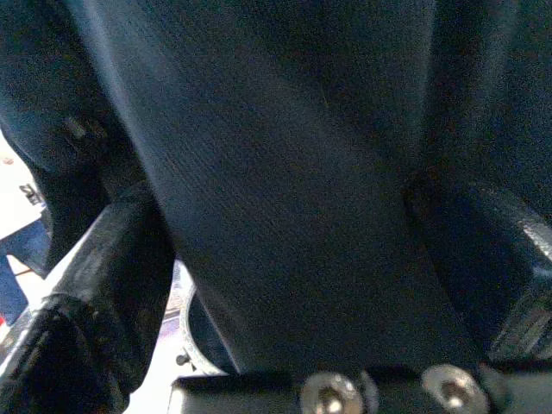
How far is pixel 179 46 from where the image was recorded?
0.057m

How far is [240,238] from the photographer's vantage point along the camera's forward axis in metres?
0.069

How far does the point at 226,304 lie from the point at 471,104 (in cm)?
7.6

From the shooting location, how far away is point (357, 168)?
0.075 m

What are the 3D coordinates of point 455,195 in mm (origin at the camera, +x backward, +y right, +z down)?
(-73, 40, -1)

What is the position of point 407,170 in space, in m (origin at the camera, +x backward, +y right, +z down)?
(-0.083, 0.033, -0.007)

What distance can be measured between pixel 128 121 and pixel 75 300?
33 millimetres

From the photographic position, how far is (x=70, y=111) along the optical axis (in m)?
0.084

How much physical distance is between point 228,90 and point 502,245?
5.6 centimetres

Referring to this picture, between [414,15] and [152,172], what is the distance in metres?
0.057

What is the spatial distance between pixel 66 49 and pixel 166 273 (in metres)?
0.055

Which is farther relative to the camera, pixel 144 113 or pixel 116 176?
pixel 116 176

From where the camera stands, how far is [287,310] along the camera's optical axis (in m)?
0.077

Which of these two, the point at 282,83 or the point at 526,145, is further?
the point at 526,145

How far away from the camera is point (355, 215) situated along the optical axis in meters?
0.077

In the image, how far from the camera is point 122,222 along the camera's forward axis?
0.066m

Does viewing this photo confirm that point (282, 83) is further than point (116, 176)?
No

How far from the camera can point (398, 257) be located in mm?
86

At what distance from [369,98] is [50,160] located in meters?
0.078

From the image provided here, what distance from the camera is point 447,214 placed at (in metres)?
0.076

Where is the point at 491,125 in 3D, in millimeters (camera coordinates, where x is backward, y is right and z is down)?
(-88, 57, -19)
